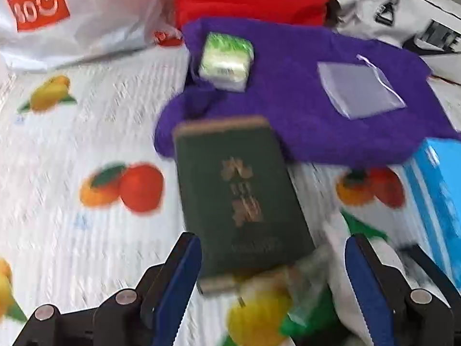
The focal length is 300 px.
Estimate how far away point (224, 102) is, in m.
0.320
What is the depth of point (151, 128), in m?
0.286
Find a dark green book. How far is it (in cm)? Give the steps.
Location: (242, 199)
Edges: (183, 213), (289, 177)
Size in the image = √((289 − 183)² + (213 − 177)²) = 112 px
Real size ≈ 7.7 cm
Depth = focal length × real size / size in the image = 300 × 7.7 / 112 = 20.6 cm
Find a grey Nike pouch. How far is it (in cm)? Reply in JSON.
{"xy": [418, 21], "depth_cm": 39.1}
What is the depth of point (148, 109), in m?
0.300
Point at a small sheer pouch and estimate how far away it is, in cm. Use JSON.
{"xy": [357, 88], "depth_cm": 36.1}
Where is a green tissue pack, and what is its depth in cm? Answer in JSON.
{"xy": [226, 59], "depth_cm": 32.5}
